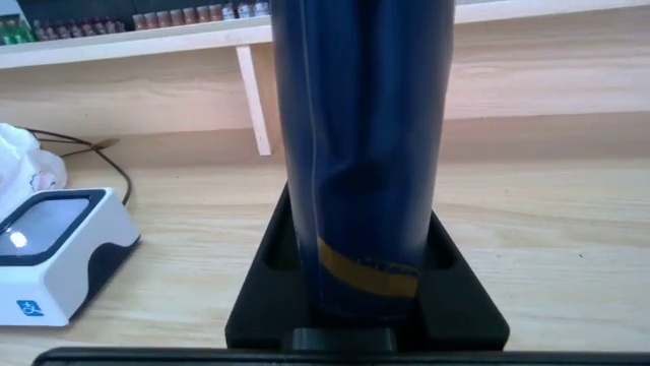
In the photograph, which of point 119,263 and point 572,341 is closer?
point 572,341

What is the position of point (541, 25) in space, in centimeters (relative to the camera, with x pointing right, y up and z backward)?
(27.0, 19.5, -40.8)

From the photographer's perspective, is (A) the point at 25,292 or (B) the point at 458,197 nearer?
(A) the point at 25,292

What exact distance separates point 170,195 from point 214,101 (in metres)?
0.203

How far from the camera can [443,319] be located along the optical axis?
67 millimetres

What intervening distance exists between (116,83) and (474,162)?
59.1 cm

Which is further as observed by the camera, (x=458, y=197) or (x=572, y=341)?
(x=458, y=197)

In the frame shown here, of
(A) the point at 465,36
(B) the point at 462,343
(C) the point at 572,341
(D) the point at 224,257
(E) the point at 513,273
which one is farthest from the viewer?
(A) the point at 465,36

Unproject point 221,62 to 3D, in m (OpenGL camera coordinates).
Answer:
(-0.158, 0.188, -0.517)

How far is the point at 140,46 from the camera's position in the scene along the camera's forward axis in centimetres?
42.3

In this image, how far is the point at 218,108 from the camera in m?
0.568

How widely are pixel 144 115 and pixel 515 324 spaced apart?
0.632m

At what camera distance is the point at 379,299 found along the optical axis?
0.218 feet

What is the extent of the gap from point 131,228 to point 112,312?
0.088 m

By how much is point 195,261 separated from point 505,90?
1.487 ft

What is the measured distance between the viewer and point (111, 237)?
315 mm

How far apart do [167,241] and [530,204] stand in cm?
37.7

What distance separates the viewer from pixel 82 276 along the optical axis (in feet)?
0.926

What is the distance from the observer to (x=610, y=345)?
0.708 ft

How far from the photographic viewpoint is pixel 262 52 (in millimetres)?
440

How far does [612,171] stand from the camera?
14.10 inches

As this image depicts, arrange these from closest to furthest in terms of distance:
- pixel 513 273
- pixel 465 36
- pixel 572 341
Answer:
1. pixel 572 341
2. pixel 513 273
3. pixel 465 36

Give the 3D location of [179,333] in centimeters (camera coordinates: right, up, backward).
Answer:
(-11.3, -11.8, -25.8)
